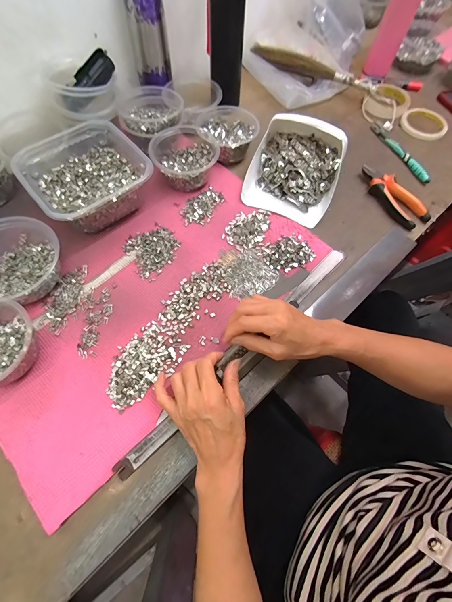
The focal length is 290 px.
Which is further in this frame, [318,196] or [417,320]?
[417,320]

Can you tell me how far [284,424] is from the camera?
1.906 feet

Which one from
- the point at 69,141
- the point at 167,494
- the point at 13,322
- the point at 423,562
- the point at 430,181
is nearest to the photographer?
the point at 423,562

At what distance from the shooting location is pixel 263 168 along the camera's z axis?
53.7 cm

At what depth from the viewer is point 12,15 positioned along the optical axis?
0.435 m

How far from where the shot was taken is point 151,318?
1.376 ft

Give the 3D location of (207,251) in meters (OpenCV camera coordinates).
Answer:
(-0.031, -0.081, 0.475)

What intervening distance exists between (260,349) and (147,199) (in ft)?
1.110

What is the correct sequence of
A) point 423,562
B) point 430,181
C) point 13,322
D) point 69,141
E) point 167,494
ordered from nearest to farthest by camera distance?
point 423,562 → point 167,494 → point 13,322 → point 69,141 → point 430,181

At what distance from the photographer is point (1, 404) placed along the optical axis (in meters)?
0.364

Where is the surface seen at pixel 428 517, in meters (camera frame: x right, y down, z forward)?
(0.189, 0.202, 0.272)

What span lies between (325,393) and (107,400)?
0.864m

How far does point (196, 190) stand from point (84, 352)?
32.9cm

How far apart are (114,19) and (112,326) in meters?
0.554

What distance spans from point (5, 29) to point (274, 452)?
0.819 m

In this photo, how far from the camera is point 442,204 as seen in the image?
54.1 cm

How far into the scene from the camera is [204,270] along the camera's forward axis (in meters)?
0.456

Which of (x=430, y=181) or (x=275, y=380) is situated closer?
(x=275, y=380)

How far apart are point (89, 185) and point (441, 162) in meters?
0.690

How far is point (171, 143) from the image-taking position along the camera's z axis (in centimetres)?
54.8

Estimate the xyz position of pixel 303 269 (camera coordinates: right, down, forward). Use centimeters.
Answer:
(12.3, -5.0, 46.2)

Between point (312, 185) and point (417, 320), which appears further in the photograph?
point (417, 320)

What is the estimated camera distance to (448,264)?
30.98 inches
